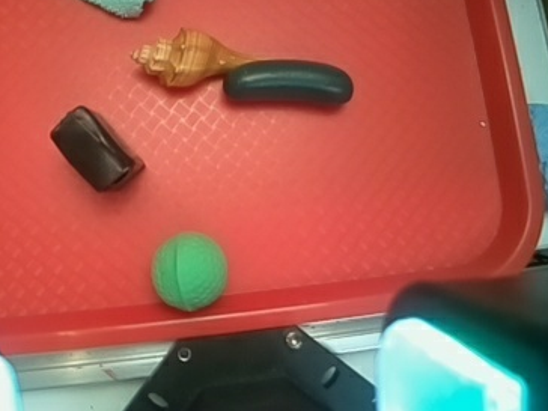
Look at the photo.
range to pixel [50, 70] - 27 centimeters
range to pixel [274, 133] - 29 centimeters
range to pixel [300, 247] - 29 centimeters
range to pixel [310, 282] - 29 centimeters
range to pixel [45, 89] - 27 centimeters
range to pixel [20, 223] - 26 centimeters
